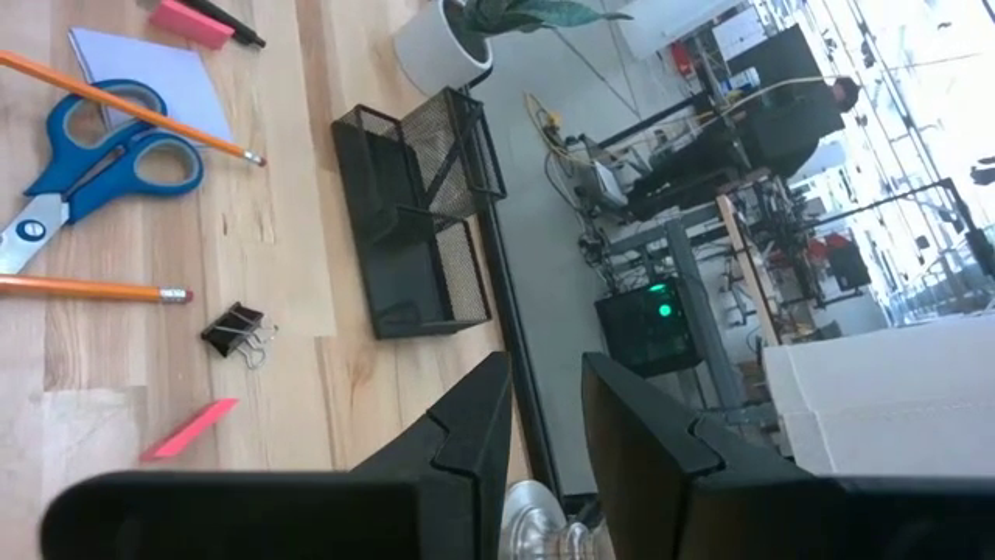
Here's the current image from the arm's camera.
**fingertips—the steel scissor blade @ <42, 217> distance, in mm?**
290 mm

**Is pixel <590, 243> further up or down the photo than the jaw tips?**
up

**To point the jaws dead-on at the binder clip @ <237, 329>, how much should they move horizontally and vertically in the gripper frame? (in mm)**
177 mm to the left / 84 mm down

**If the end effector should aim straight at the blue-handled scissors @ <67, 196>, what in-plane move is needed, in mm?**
242 mm to the left / 5 mm up

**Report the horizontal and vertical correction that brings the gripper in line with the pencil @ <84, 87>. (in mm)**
241 mm to the left / 59 mm up

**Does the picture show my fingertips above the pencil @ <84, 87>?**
no

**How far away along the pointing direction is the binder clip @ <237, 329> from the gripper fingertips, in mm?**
191 mm

